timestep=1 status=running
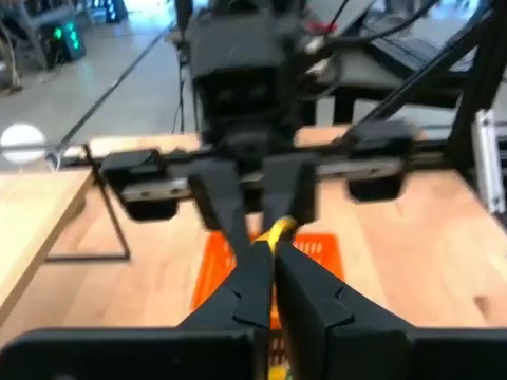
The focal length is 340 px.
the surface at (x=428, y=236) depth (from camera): 18 in
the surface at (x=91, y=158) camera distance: 14 in
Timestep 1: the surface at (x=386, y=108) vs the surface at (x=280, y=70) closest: the surface at (x=280, y=70)
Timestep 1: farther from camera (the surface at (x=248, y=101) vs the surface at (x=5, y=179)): the surface at (x=5, y=179)
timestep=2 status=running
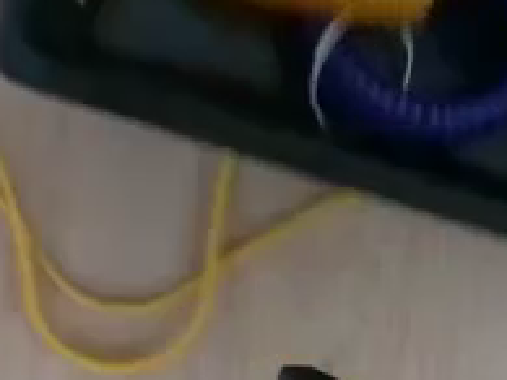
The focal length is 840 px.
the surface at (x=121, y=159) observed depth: 7 in
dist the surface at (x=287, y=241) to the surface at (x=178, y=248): 1 in
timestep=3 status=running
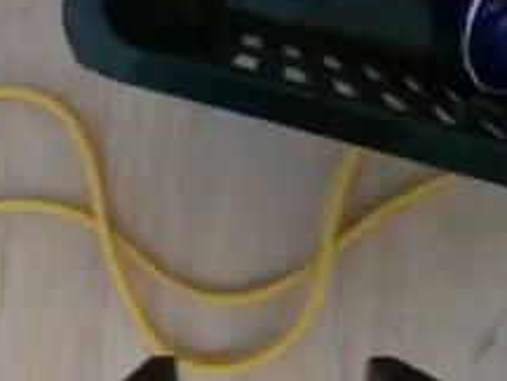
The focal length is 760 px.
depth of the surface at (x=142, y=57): 4 in
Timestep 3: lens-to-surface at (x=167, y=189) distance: 6 in
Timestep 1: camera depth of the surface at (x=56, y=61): 161 in
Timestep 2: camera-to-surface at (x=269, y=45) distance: 7 in
